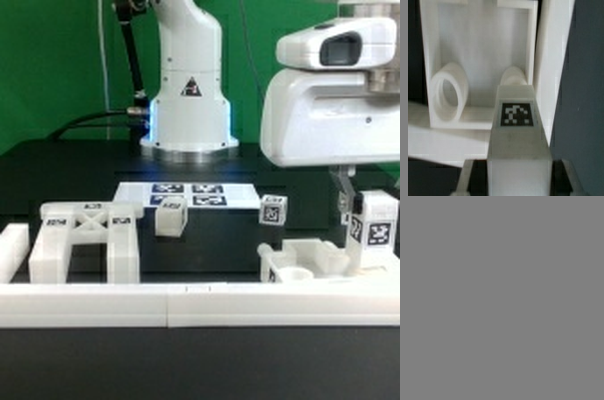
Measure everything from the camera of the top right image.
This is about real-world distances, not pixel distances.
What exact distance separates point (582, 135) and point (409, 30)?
0.704 feet

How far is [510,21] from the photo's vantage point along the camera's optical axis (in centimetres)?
14.9

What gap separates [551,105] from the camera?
13.6 centimetres

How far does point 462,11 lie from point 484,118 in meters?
0.07

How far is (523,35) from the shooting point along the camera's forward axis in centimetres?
15.2

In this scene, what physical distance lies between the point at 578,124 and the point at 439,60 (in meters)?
0.17

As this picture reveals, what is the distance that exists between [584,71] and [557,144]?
0.06 m

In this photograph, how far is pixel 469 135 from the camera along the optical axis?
142 millimetres

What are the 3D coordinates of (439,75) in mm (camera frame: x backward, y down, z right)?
(-128, -11, -63)

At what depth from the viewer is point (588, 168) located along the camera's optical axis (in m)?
0.18

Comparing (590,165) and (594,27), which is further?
(590,165)

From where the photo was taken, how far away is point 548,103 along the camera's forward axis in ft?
0.45

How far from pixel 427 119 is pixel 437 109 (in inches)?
0.73

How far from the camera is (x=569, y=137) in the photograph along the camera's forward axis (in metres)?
0.18

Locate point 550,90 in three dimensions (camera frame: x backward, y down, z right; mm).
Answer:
(-134, -3, 41)

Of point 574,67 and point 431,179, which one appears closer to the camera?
point 574,67

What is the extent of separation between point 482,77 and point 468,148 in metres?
0.05

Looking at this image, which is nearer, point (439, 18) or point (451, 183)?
point (439, 18)

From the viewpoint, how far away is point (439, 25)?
0.485 feet

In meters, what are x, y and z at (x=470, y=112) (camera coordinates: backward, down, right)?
(-0.153, 0.010, -0.041)

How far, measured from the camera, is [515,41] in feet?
0.50
